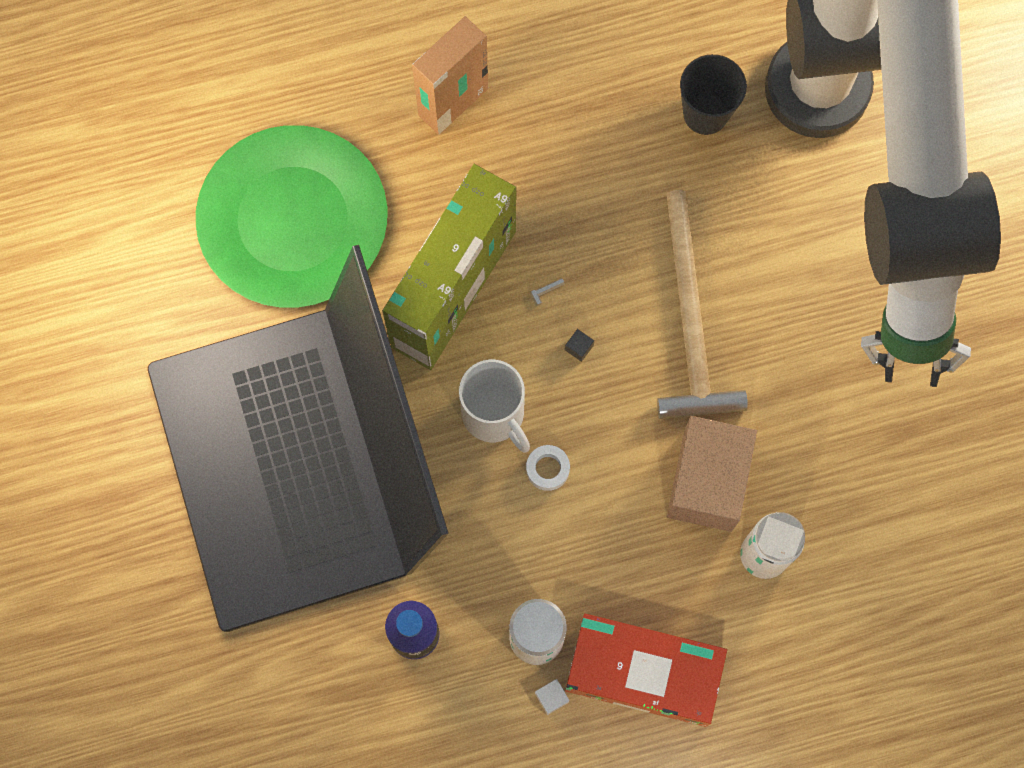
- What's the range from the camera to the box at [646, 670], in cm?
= 221
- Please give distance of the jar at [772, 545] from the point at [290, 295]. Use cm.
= 69
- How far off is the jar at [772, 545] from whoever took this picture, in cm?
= 217
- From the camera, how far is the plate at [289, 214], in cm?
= 241
